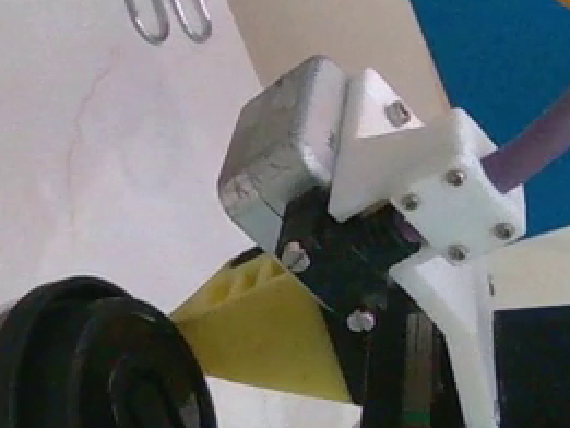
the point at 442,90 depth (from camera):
758 millimetres.
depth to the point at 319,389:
275 millimetres.
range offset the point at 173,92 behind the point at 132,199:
87 millimetres.
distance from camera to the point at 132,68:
565 millimetres.
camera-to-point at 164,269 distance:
524 millimetres.
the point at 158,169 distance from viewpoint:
555 millimetres.
